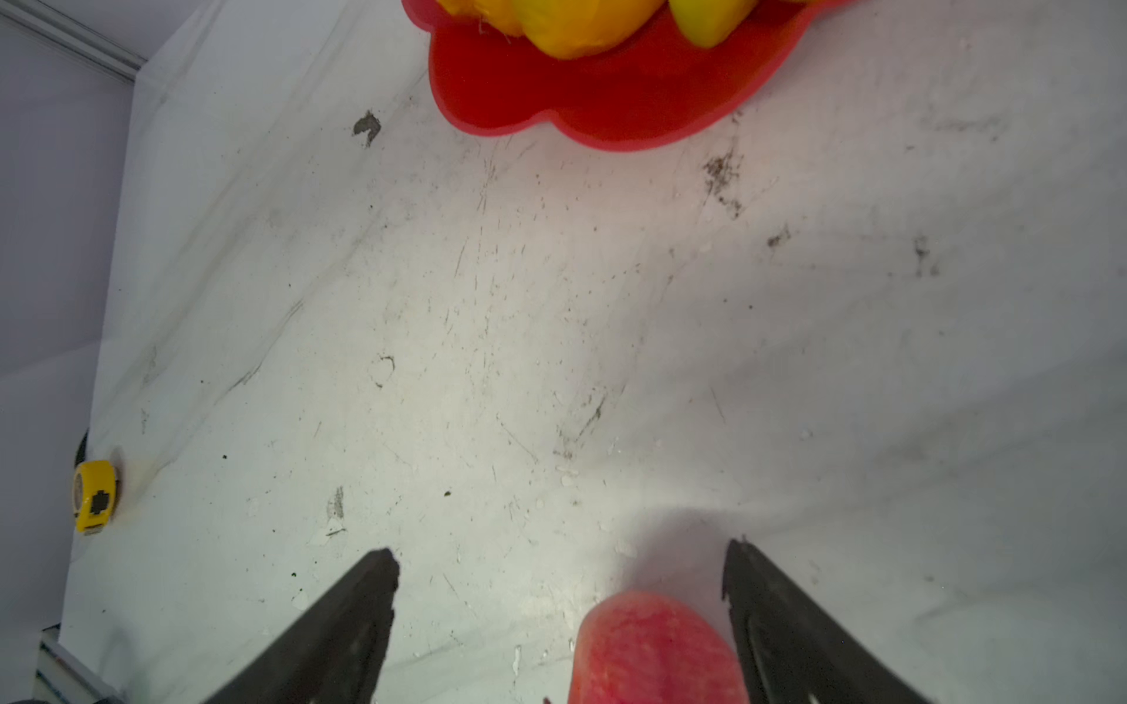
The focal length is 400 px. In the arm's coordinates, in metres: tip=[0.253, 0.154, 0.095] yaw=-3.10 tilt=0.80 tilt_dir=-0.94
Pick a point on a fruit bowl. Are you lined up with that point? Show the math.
Fruit bowl: pixel (483, 84)
Spot straight below the gripper: (649, 500)
Error right in the image ≈ -0.055 m
Error up in the image ≈ 0.170 m
Image right, in the arm's axes = (cos(yaw), sin(yaw)) = (cos(-3.10), sin(-3.10)) = (-0.999, -0.042)
Image up, in the arm's axes = (-sin(yaw), cos(yaw)) = (0.042, -0.999)
Move = error right × image right + error up × image up = -0.055 × (-0.999, -0.042) + 0.170 × (0.042, -0.999) = (0.062, -0.168) m
New position = tip + move = (0.253, 0.154) + (0.062, -0.168) = (0.315, -0.014) m
Distance to move = √(0.062² + (-0.168)²) = 0.179 m
Lined up (within 0.02 m)? 0.179 ≥ 0.02, so no
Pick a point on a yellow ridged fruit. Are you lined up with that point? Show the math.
Yellow ridged fruit: pixel (573, 27)
Spot straight below the gripper: (649, 500)
Error right in the image ≈ -0.009 m
Error up in the image ≈ 0.175 m
Image right, in the arm's axes = (cos(yaw), sin(yaw)) = (cos(-3.10), sin(-3.10)) = (-0.999, -0.042)
Image up, in the arm's axes = (-sin(yaw), cos(yaw)) = (0.042, -0.999)
Move = error right × image right + error up × image up = -0.009 × (-0.999, -0.042) + 0.175 × (0.042, -0.999) = (0.016, -0.174) m
New position = tip + move = (0.253, 0.154) + (0.016, -0.174) = (0.269, -0.020) m
Distance to move = √(0.016² + (-0.174)²) = 0.175 m
Lined up (within 0.02 m)? 0.175 ≥ 0.02, so no
